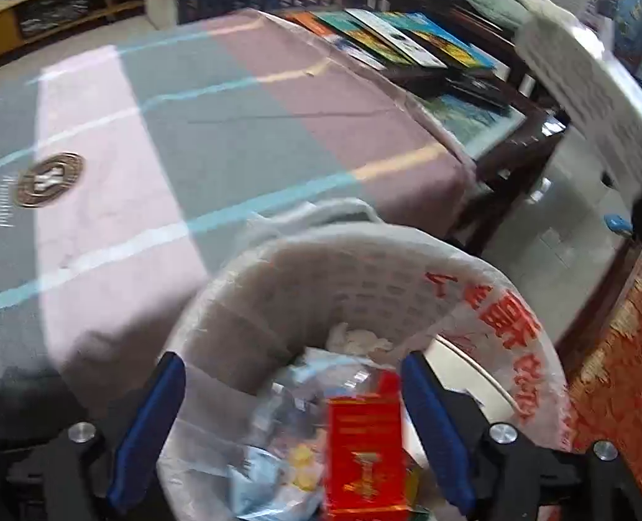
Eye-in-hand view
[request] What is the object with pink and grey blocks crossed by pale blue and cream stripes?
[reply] A checked cloth
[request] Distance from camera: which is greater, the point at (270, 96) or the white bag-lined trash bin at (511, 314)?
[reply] the point at (270, 96)
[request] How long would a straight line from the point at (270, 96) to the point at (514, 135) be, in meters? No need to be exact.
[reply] around 0.33 metres
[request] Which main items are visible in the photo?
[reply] Lined bin, rubbish, cloth-covered surface, books or magazines, gripper
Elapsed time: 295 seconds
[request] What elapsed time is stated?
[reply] 295 seconds
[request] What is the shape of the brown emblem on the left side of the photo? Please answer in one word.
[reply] Round
